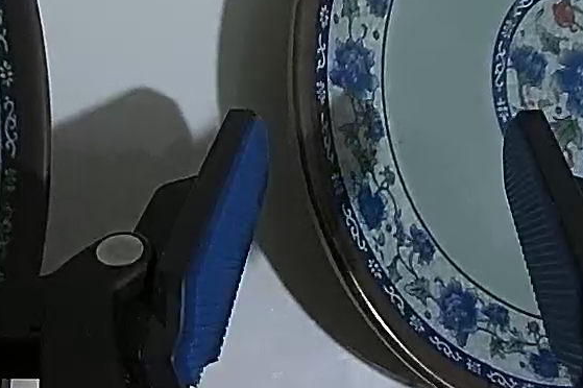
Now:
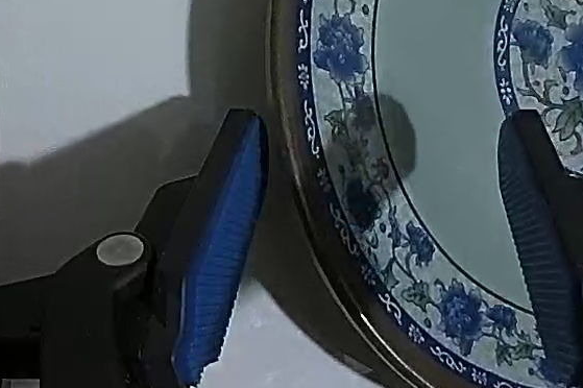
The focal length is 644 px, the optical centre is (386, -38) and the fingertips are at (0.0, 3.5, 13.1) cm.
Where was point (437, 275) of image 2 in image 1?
[437, 273]
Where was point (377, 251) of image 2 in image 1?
[383, 249]
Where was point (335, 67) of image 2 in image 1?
[349, 85]
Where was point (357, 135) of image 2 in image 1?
[367, 145]
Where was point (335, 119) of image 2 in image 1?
[348, 131]
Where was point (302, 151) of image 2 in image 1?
[319, 160]
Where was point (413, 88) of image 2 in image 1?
[418, 105]
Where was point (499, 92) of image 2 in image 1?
[496, 110]
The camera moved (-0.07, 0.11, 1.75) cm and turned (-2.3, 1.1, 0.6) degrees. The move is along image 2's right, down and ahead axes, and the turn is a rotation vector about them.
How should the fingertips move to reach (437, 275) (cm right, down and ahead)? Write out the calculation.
In image 1: (437, 273)
Lens distortion: large, but it has little effect on this depth
With the camera's turn undone = (437, 273) rotated by (2.3, -1.1, -0.6) degrees = (427, 241)
Disparity in y = 241 - 275 = -34 px
Pixels from centre = 241 - (-38) = 279 px
Depth = (focal length * move down - pixels from centre * move ahead) / disparity = (644 * 0.11 - 279 * 1.75) / (-34) = (70.84 - 488.25) / (-34) = -417.41 / (-34) = 12.3 cm
Right of the camera ~ 1.1 cm
Down from the camera ~ 6.6 cm
From the fingertips = (right, down, depth) - fingertips = (1.1, 6.6, 12.3) - (0.0, 3.5, 13.1) = (1.1, 3.1, -0.8) cm
Between the fingers? no
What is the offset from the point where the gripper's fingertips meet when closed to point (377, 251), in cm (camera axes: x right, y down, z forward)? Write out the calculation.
In image 1: (383, 249)
Lens distortion: large, but it has little effect on this depth
With the camera's turn undone = (383, 249) rotated by (2.3, -1.1, -0.6) degrees = (374, 219)
Disparity in y = 219 - 251 = -32 px
Pixels from centre = 219 - (-38) = 257 px
Depth = (focal length * move down - pixels from centre * move ahead) / disparity = (644 * 0.11 - 257 * 1.75) / (-32) = (70.84 - 449.75) / (-32) = -378.91 / (-32) = 11.8 cm
Right of the camera ~ -0.2 cm
Down from the camera ~ 5.7 cm
From the fingertips = (right, down, depth) - fingertips = (-0.2, 5.7, 11.8) - (0.0, 3.5, 13.1) = (-0.2, 2.2, -1.3) cm
Between the fingers? no
